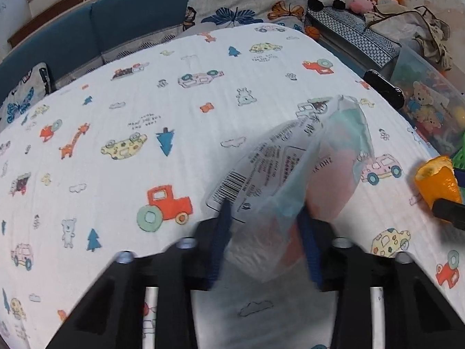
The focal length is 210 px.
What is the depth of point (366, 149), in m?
0.141
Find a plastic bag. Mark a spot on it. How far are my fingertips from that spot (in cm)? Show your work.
Where the fingertips would meet: at (261, 206), depth ≈ 13.1 cm
Plastic bag: at (313, 157), depth ≈ 11.7 cm
Ahead = object depth − fingertip depth = 11.7 − 13.1 = -1.4 cm
Right of the fingertips ≈ 2.9 cm
Down from the fingertips ≈ -3.1 cm
Straight-line distance = √(ahead² + right² + down²) = √((-1.4)² + 2.9² + (-3.1)²) = 4.5 cm
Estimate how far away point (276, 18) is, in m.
0.824
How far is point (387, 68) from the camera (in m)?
0.695
